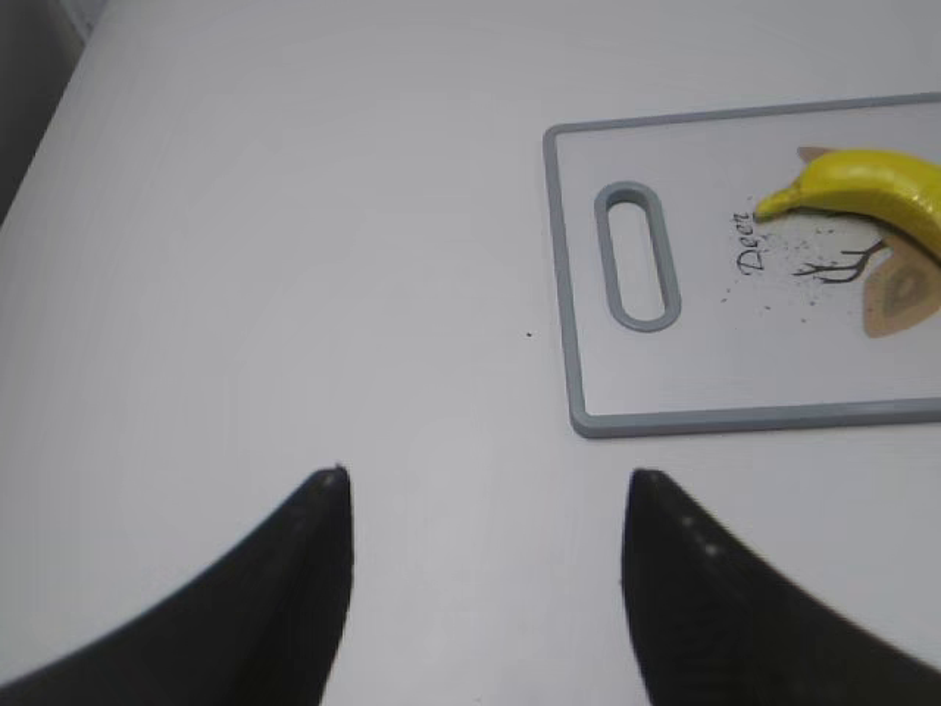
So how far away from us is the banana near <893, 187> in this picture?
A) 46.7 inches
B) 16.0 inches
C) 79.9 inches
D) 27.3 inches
B
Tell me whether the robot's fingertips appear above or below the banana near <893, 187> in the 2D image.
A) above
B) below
B
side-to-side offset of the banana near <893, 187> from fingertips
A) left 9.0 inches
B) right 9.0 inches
B
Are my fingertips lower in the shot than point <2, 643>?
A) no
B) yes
A
